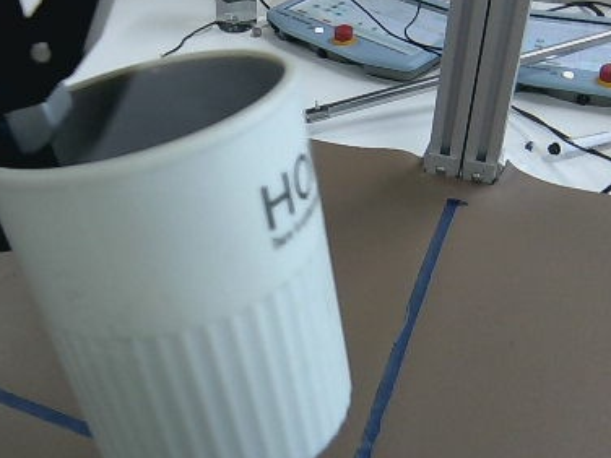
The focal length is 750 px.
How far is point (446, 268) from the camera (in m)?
0.61
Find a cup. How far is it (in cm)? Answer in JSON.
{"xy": [169, 247], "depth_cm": 19.8}
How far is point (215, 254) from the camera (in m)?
0.20
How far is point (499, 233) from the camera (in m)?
0.64
